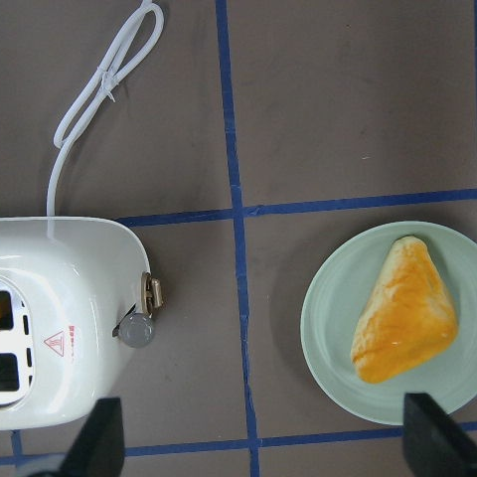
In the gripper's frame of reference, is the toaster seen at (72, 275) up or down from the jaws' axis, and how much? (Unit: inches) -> Shift 0.8in up.
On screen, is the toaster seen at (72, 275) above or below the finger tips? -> The toaster seen at (72, 275) appears above the finger tips in the picture.
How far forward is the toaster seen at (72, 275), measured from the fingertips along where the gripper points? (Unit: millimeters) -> 141mm ahead.
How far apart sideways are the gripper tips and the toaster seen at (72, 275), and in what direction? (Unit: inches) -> 4.4in left, roughly.
